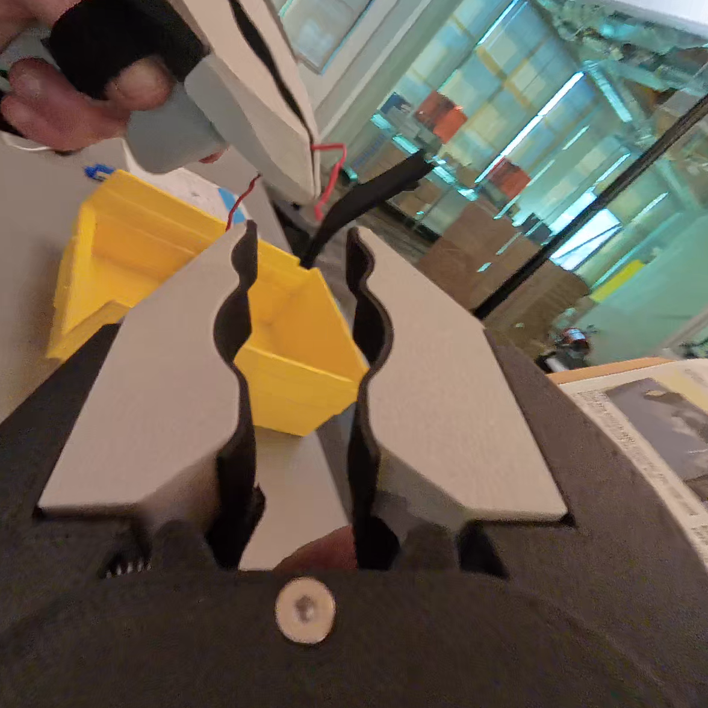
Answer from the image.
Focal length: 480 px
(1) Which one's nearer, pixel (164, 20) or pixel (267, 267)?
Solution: Pixel (164, 20).
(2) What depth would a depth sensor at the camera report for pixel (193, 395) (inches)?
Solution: About 3.1 inches.
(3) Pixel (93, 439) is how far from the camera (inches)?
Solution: About 2.8 inches.
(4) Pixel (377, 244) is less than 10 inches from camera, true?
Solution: Yes.
